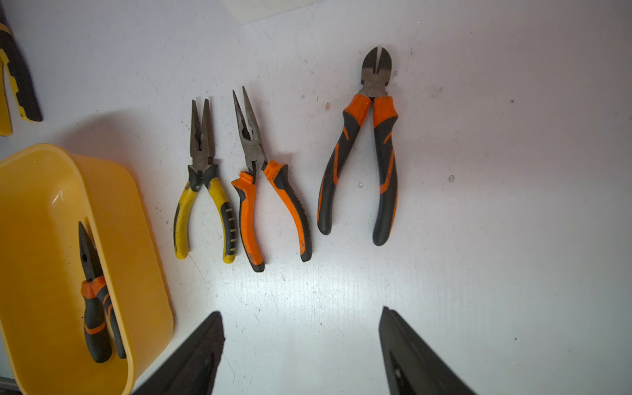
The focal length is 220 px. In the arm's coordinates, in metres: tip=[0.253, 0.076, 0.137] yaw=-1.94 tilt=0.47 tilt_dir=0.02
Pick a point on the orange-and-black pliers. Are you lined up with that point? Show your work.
Orange-and-black pliers: pixel (376, 77)
Where the gripper would land: (334, 246)
Error right in the picture ≈ 0.037 m
Error up in the picture ≈ 0.144 m
Picture right, in the arm's axes = (cos(yaw), sin(yaw)) = (cos(-1.94), sin(-1.94)) = (-0.361, -0.933)
Picture up, in the arm's axes = (-sin(yaw), cos(yaw)) = (0.933, -0.361)
Move = error right × picture right + error up × picture up = 0.037 × (-0.361, -0.933) + 0.144 × (0.933, -0.361) = (0.121, -0.087) m
Goal = tip + move = (0.253, 0.076) + (0.121, -0.087) = (0.374, -0.011) m
Distance to move = √(0.121² + (-0.087)²) = 0.149 m
Lined up (within 0.02 m)? 0.149 ≥ 0.02, so no
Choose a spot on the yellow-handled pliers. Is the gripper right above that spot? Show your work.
Yellow-handled pliers: pixel (202, 170)
Where the gripper would land: (334, 246)
Error right in the picture ≈ -0.136 m
Error up in the picture ≈ 0.072 m
Picture right, in the arm's axes = (cos(yaw), sin(yaw)) = (cos(-1.94), sin(-1.94)) = (-0.361, -0.933)
Picture up, in the arm's axes = (-sin(yaw), cos(yaw)) = (0.933, -0.361)
Move = error right × picture right + error up × picture up = -0.136 × (-0.361, -0.933) + 0.072 × (0.933, -0.361) = (0.116, 0.101) m
Goal = tip + move = (0.253, 0.076) + (0.116, 0.101) = (0.369, 0.177) m
Distance to move = √(0.116² + 0.101²) = 0.154 m
Lined up (within 0.02 m)? 0.154 ≥ 0.02, so no
